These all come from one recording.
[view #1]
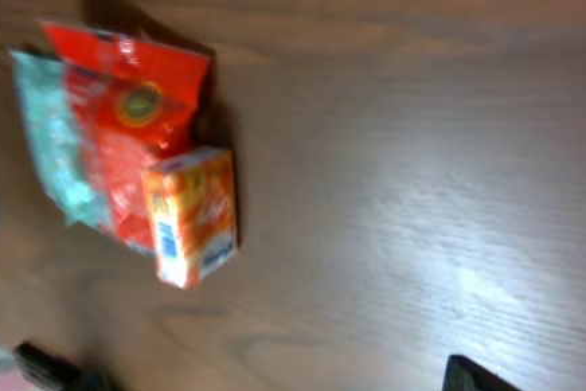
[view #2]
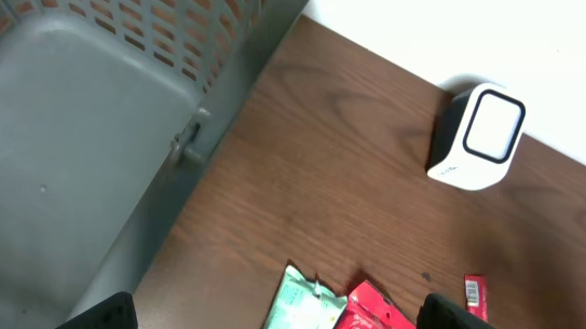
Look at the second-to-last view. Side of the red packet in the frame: left.
